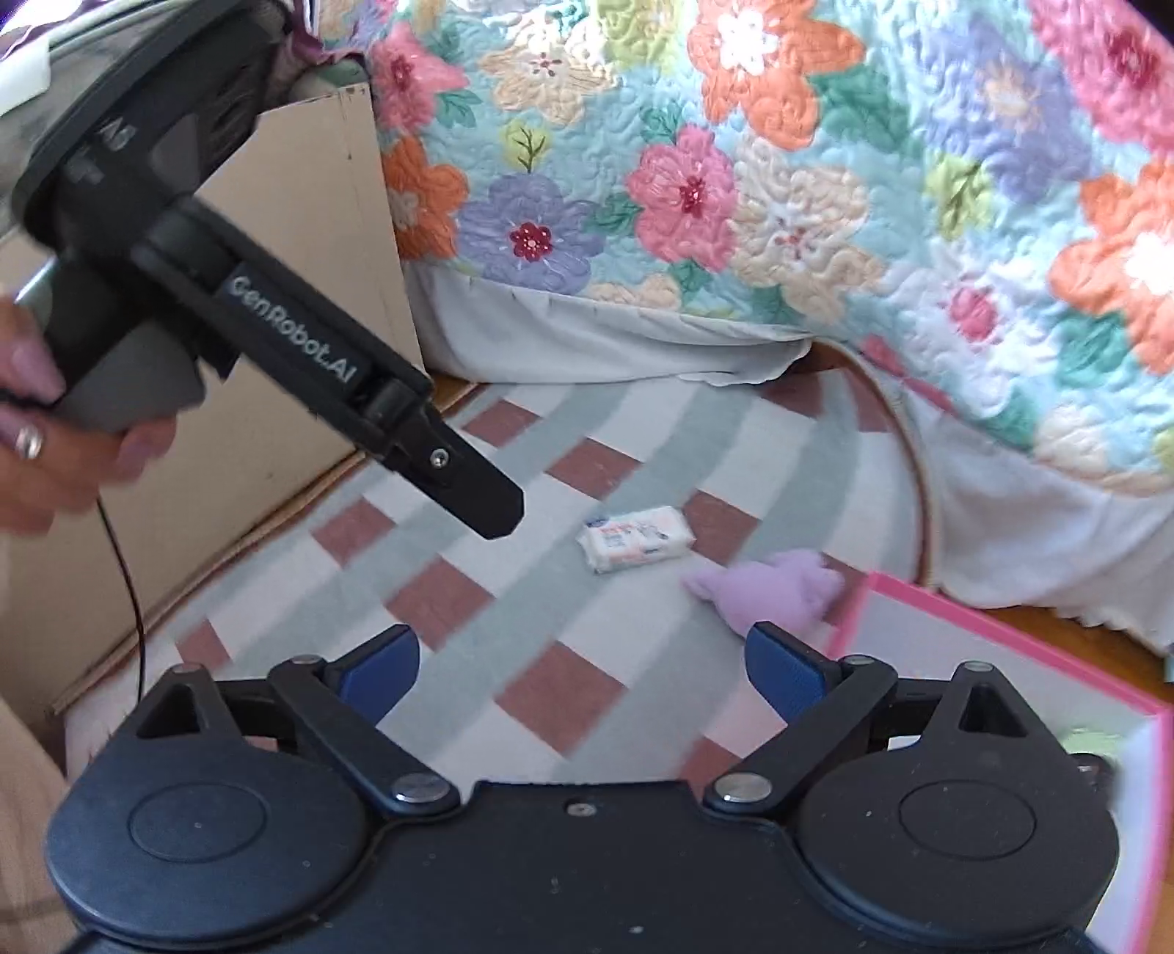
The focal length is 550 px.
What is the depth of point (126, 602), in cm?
40.1
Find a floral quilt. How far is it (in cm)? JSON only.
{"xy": [734, 161], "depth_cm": 37.9}
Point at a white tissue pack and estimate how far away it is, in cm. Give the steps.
Location: (636, 539)
Edge pixels: (583, 550), (690, 527)
Size in the image = √((690 − 583)² + (550 − 527)²) = 109 px
Physical size ≈ 9.1 cm
Depth = focal length × physical size ÷ size in the image = 550 × 9.1 ÷ 109 = 45.9 cm
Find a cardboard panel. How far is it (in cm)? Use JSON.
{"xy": [337, 220], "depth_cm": 44.4}
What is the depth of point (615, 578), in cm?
44.6
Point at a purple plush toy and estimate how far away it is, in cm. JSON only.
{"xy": [771, 587], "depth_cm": 38.4}
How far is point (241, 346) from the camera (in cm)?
9.9
